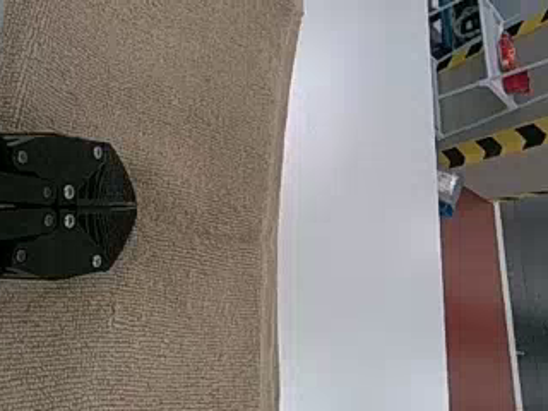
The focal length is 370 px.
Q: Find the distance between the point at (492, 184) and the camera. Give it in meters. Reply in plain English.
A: About 2.37 metres from the camera.
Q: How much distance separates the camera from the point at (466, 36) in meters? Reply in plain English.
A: Estimated at 2.31 metres.
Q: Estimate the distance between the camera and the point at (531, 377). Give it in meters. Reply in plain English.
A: Roughly 2.60 metres from the viewpoint.
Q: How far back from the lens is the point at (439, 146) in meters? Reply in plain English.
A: Depth: 2.22 metres.
